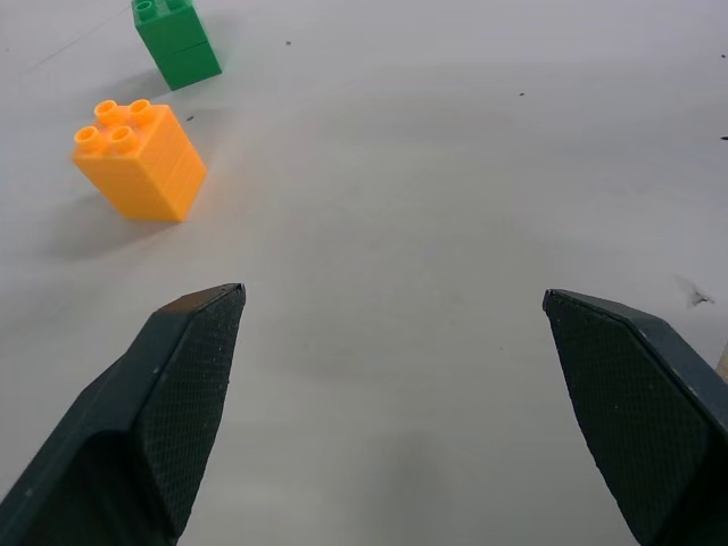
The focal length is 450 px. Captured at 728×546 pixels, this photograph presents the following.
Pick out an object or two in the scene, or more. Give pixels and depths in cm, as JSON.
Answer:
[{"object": "orange cube", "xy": [140, 157], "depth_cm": 17.9}]

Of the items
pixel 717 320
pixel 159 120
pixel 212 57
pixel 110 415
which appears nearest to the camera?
pixel 110 415

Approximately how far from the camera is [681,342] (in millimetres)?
70

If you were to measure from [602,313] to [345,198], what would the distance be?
0.425 ft

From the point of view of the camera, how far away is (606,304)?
86mm

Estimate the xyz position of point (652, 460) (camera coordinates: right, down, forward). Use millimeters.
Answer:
(43, 28, 66)

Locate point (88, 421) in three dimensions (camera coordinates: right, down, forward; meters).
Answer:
(-0.035, 0.019, 0.057)

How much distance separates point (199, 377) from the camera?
0.07 meters

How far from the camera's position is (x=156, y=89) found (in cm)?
27.8

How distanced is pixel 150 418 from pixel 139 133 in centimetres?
16.2

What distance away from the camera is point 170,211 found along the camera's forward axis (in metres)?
0.20

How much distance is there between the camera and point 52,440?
0.06m

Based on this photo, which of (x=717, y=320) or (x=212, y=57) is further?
(x=212, y=57)

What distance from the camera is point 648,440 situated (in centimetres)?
6.6

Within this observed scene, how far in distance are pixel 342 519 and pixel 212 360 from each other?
0.218 ft

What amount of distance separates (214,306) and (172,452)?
0.03 m

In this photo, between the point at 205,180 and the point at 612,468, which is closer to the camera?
the point at 612,468

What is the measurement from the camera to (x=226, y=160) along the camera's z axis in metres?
0.22
